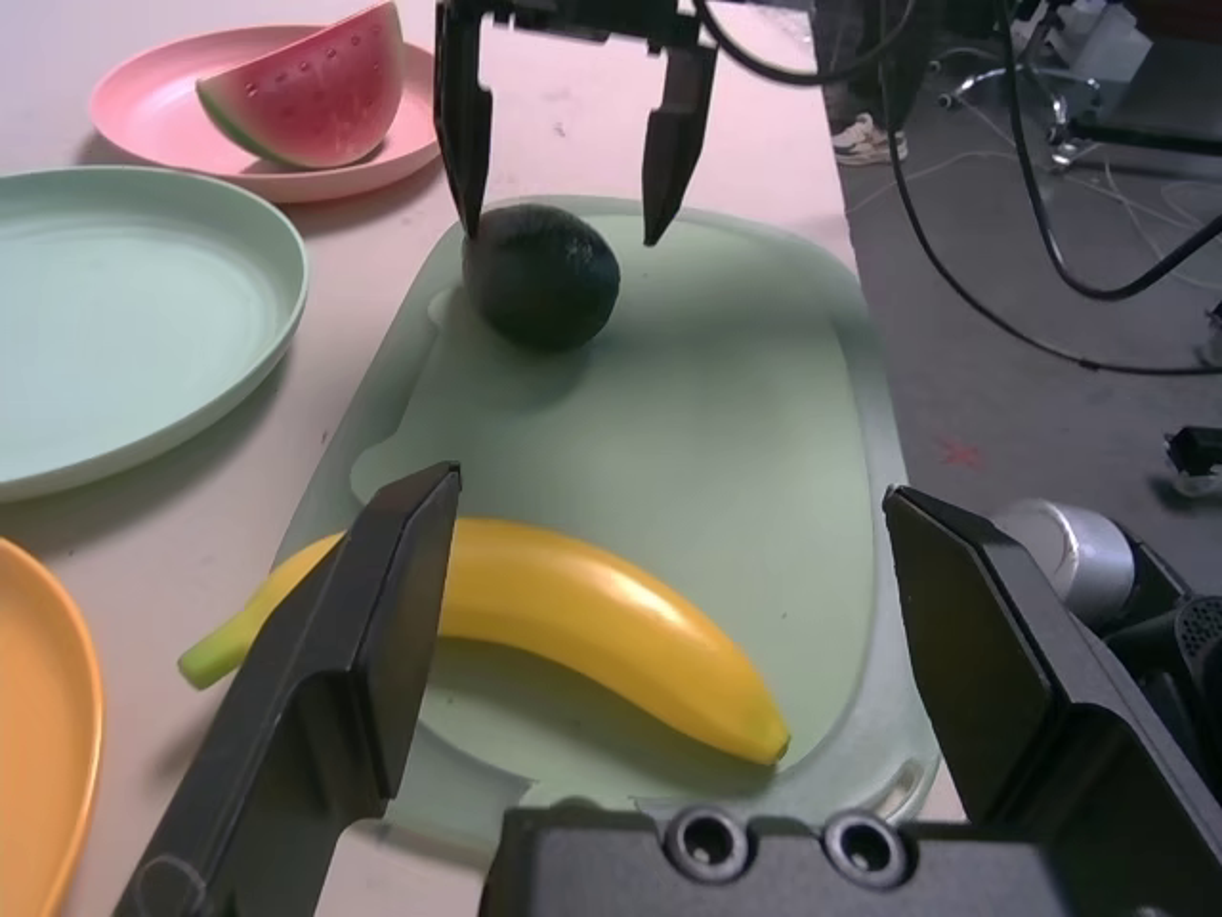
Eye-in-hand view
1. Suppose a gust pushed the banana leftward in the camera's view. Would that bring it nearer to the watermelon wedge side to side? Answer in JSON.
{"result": "yes"}
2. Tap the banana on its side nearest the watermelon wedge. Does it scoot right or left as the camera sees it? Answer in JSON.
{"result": "right"}
